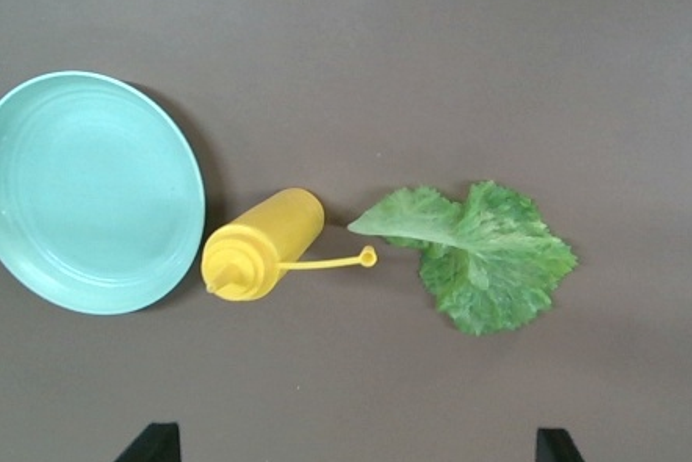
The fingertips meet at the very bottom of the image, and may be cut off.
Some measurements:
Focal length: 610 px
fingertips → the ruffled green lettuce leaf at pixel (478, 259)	0.313 metres
